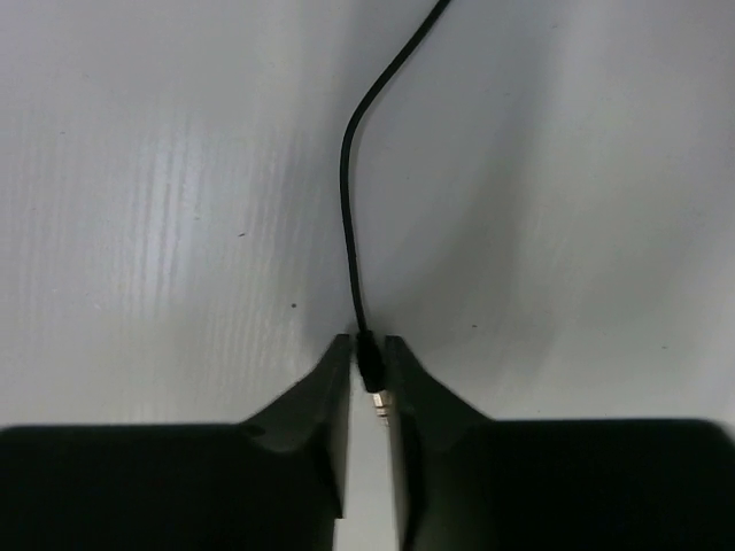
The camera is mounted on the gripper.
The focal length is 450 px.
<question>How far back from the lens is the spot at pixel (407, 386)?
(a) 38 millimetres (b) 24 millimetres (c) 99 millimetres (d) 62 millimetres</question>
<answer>c</answer>
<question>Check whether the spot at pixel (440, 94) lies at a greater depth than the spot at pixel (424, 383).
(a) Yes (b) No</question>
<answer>a</answer>
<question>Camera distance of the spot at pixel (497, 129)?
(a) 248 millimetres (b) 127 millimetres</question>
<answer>b</answer>
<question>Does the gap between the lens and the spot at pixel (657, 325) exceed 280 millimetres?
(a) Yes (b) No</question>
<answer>b</answer>
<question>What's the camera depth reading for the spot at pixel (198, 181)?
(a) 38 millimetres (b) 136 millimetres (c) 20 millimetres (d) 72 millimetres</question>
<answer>b</answer>
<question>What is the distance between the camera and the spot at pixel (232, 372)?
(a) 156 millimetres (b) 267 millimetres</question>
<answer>a</answer>
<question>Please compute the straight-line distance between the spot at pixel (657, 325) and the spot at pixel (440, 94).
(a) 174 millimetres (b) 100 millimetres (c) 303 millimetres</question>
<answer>b</answer>
